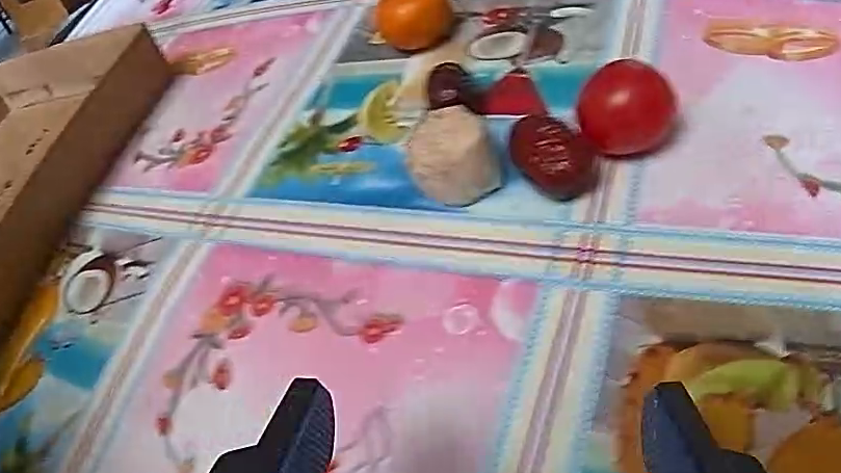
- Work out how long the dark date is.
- 1.2 in
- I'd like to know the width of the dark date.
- 0.8 in
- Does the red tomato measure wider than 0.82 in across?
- yes
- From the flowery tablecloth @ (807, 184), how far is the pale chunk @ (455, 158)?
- 4.3 in
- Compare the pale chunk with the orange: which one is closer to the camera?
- the pale chunk
